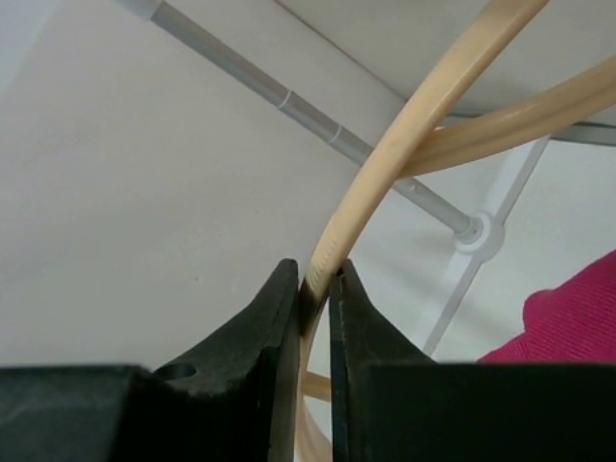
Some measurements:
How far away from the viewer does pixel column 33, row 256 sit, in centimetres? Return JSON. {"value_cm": 81.3}
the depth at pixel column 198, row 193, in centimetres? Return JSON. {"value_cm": 87.5}
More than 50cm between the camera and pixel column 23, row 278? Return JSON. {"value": true}
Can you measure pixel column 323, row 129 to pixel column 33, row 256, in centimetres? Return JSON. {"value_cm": 54.4}
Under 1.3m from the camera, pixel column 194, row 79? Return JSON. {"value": true}
